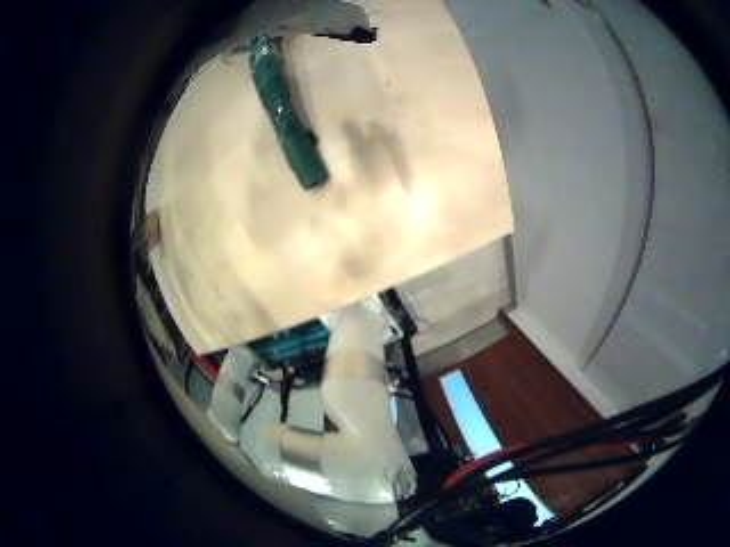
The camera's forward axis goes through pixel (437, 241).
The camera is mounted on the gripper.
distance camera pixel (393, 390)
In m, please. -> The camera is 0.47 m from pixel (393, 390).
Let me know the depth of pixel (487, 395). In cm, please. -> Around 102 cm.
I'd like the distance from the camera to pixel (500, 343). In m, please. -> Its depth is about 1.42 m.
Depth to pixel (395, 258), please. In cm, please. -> Around 26 cm.
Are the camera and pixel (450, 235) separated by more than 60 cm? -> No.
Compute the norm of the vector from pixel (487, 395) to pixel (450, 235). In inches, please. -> Roughly 58 in in a straight line.
